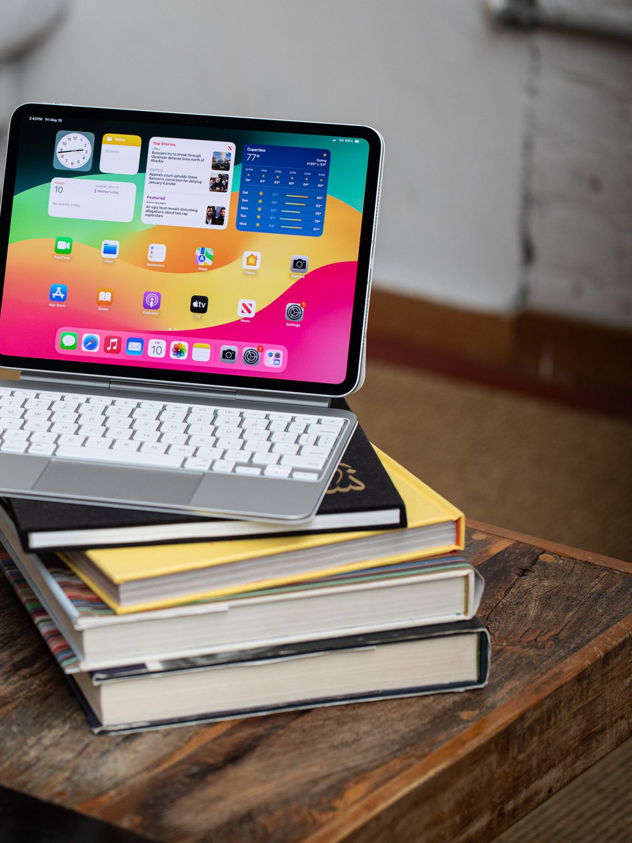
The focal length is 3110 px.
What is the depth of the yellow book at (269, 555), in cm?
183.6
